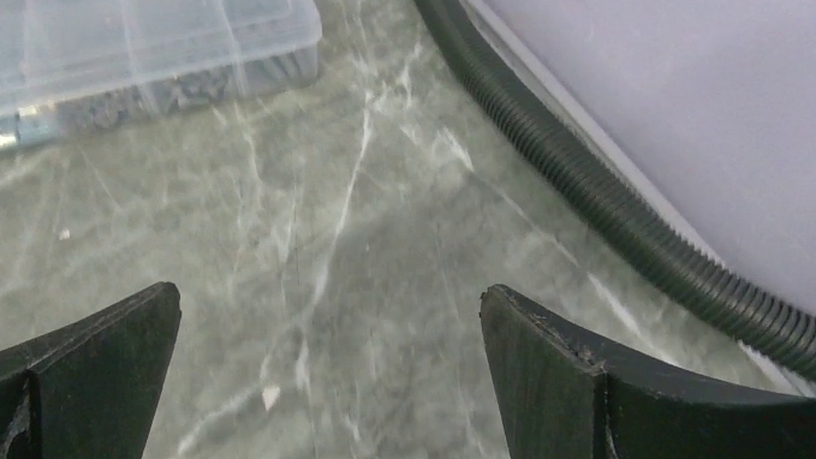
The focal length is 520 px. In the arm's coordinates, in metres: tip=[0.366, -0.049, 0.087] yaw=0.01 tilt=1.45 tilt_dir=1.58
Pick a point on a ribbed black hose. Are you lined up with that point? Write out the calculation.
Ribbed black hose: at (736, 305)
Spot straight below the gripper: (343, 384)
Offset right in the picture ≈ 0.168 m
Offset up in the picture ≈ 0.029 m
Picture right, in the arm's axes = (cos(yaw), sin(yaw)) = (cos(0.01), sin(0.01)) = (1.000, 0.010)
Picture up, in the arm's axes = (-sin(yaw), cos(yaw)) = (-0.010, 1.000)
Move = offset right × picture right + offset up × picture up = 0.168 × (1.000, 0.010) + 0.029 × (-0.010, 1.000) = (0.168, 0.031) m
Target = tip + move = (0.366, -0.049) + (0.168, 0.031) = (0.534, -0.018) m
Distance to move = √(0.168² + 0.031²) = 0.171 m
Lined up (within 0.02 m)? 0.171 ≥ 0.02, so no
